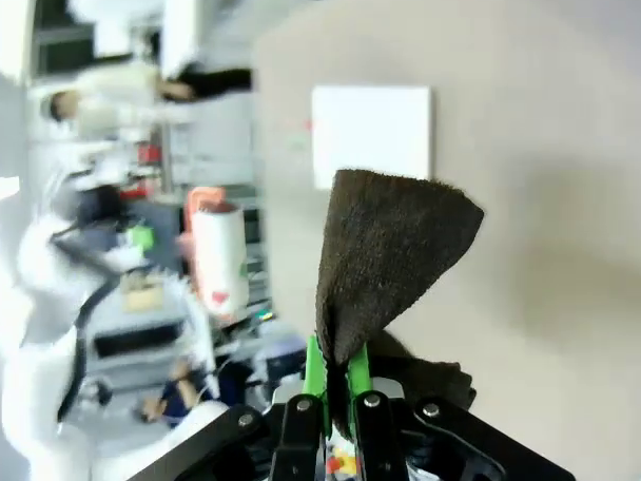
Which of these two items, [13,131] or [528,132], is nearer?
[528,132]

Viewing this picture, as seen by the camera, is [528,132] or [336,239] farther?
[528,132]

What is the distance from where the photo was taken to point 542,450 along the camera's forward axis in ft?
0.945

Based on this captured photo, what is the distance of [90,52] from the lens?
4202mm

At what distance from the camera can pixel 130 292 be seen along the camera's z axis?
2.690 metres

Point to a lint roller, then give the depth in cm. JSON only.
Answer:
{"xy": [219, 263], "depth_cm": 34.4}

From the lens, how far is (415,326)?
0.441 metres

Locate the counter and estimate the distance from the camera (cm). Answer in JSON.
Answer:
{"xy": [555, 195], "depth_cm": 26.6}

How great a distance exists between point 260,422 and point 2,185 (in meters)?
4.365

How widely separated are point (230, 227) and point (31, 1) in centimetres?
559.7

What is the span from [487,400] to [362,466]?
13.40 inches

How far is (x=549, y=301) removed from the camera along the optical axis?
0.282 meters

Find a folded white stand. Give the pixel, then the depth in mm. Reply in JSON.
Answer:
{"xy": [372, 132], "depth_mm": 389}

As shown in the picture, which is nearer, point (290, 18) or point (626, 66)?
point (626, 66)

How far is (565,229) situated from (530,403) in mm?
167

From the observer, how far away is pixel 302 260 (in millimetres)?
679

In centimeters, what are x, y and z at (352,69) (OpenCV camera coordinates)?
(4.1, -22.0, 46.2)

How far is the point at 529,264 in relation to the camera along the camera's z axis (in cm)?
29.7

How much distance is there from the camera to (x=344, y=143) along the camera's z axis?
395 millimetres

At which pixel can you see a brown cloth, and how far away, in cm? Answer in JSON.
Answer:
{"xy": [391, 249], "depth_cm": 12.0}

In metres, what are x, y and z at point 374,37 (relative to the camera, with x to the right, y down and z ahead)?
(0.064, -0.241, 0.413)
